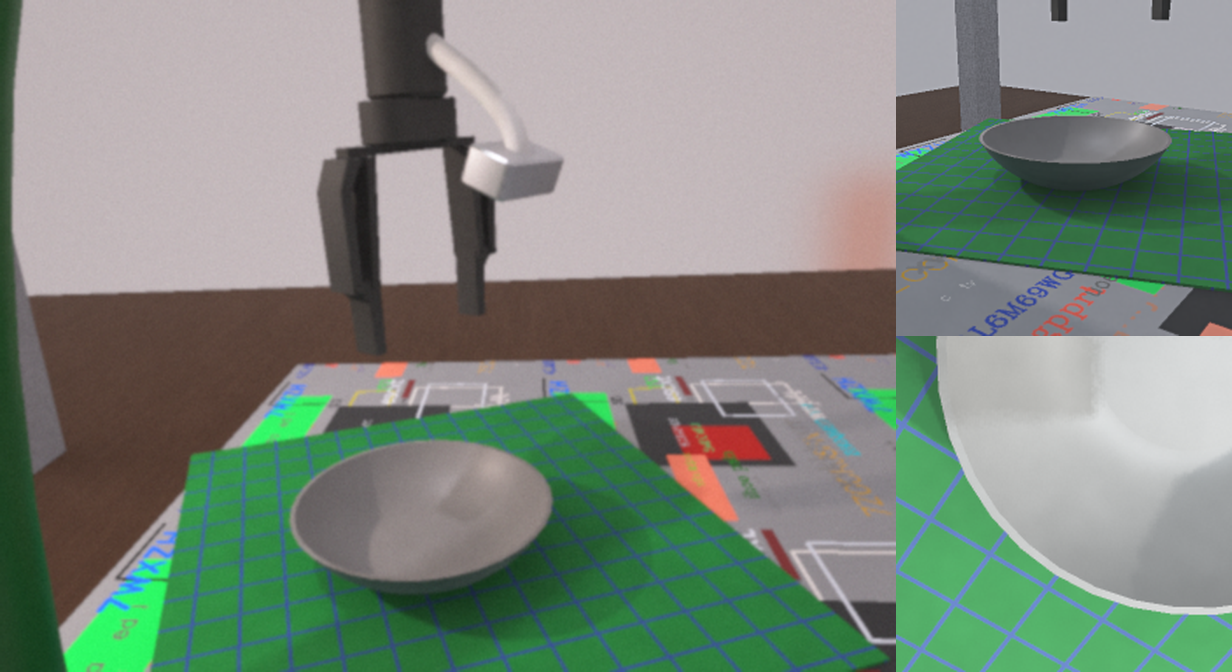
Query: Depth reading at the bowl seen at (1217, 381) in centimetres? Round it.
Result: Roughly 24 cm from the viewpoint.
Query: If you stretched a string from the surface at (1105, 341) straight to the bowl seen at (1217, 381), how long would it be in centimetres? Round it.
Result: The distance is about 4 cm.
Query: Estimate the distance between the camera and the surface at (946, 500). Answer in centimetres. Round it.
Result: About 26 cm from the camera.
Query: Please tell me the depth of the surface at (1133, 370) as seen from the camera. Answer in centimetres. Round it.
Result: That's 24 cm.
Query: What's the range from the camera to the surface at (1125, 530) in centimetres? Round it.
Result: About 24 cm from the camera.
Query: Would the surface at (1105, 341) be farther from the viewpoint than the surface at (915, 653)? Reply YES or NO.
Result: NO
